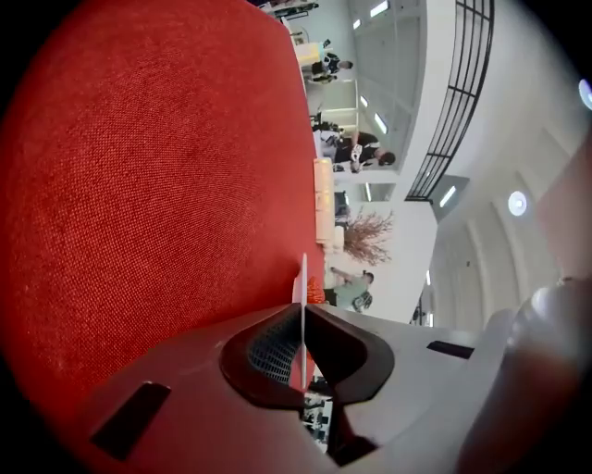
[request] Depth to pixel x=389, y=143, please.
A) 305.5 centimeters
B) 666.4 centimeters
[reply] A
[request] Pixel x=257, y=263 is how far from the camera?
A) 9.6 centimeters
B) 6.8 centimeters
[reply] A
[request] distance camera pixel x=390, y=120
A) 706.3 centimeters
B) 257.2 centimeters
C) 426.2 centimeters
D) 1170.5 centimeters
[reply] B
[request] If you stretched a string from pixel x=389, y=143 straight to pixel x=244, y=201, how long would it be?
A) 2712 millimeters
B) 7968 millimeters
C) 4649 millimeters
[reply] C
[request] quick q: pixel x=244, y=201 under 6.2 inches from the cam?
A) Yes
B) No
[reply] A
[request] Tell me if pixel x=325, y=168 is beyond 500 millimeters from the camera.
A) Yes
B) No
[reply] B
